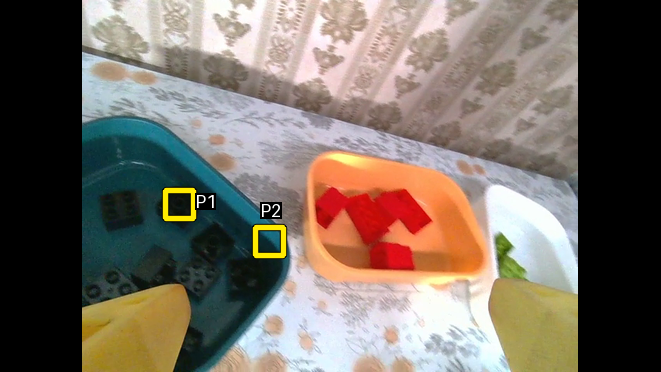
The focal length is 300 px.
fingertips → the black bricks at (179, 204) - 0.282m
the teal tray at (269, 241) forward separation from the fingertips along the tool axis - 0.185m
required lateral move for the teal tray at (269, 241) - Left
